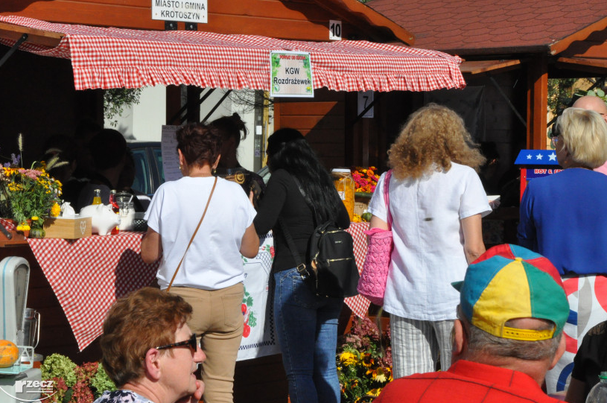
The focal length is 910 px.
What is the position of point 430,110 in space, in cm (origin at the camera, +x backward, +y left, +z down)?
(-459, -64, -46)

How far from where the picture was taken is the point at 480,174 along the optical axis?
964cm

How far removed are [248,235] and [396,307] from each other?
2.83 ft

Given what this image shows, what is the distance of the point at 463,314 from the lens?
89.5 inches

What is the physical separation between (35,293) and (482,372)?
12.0 ft

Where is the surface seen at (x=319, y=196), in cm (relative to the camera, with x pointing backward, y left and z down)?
(-497, -9, -3)

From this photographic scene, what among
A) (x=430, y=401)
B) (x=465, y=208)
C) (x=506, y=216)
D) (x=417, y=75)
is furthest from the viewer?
(x=506, y=216)

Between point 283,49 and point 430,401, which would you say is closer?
point 430,401

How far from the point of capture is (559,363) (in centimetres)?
401

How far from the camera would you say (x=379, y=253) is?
4660mm

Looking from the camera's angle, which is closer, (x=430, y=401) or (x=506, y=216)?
(x=430, y=401)

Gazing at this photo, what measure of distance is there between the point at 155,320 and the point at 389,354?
3.54 m

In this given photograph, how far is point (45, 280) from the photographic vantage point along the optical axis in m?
5.30

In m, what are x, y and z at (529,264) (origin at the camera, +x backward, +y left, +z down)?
(-2.25, -0.55, 0.16)

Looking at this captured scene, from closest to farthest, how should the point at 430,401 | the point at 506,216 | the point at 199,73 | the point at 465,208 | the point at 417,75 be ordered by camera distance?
the point at 430,401 < the point at 465,208 < the point at 199,73 < the point at 417,75 < the point at 506,216

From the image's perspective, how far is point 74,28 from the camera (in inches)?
219

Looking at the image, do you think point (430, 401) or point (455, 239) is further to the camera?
point (455, 239)

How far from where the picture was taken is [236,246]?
4.78 metres

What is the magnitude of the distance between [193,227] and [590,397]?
2.55 meters

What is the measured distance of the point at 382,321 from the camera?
660 cm

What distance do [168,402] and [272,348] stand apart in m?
2.93

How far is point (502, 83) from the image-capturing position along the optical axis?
9669 mm

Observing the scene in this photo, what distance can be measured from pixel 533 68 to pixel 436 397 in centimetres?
651
